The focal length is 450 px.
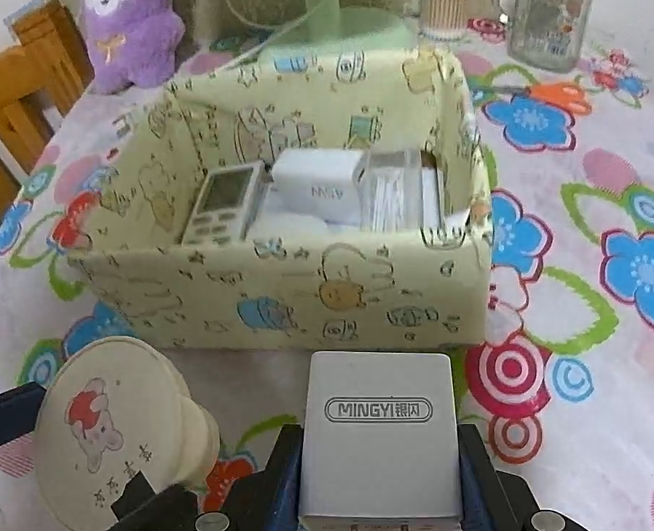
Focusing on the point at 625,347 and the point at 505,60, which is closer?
the point at 625,347

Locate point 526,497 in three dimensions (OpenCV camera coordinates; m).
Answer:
(0.040, 0.047, 0.076)

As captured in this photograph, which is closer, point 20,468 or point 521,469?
point 521,469

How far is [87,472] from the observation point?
124 millimetres

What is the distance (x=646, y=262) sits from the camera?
0.842ft

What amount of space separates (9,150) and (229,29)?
46.1 centimetres

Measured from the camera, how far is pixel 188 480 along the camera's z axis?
11.8 centimetres

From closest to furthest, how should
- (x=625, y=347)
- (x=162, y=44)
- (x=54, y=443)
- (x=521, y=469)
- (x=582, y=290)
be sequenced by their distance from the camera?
(x=54, y=443), (x=521, y=469), (x=625, y=347), (x=582, y=290), (x=162, y=44)

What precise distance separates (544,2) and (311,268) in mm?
373

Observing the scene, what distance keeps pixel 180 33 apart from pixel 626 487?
0.593 m

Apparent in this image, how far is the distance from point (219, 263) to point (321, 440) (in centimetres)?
10.3

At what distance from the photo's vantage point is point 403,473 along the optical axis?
95mm

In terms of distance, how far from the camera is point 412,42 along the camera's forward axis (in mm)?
441

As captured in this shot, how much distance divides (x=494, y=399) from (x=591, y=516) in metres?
0.086

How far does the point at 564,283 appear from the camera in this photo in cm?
25.8

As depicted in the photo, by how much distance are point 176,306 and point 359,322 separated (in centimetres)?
9.2

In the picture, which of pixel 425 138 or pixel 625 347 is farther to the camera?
pixel 425 138

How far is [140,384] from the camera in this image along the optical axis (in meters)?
0.137

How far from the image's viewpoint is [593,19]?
18.29 inches

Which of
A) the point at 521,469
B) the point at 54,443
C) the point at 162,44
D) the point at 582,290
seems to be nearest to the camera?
the point at 54,443

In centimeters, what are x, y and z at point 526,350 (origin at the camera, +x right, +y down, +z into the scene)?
(11.4, 4.7, 23.7)

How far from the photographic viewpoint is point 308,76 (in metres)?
0.271

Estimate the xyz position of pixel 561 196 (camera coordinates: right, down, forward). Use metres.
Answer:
(0.172, -0.056, 0.299)
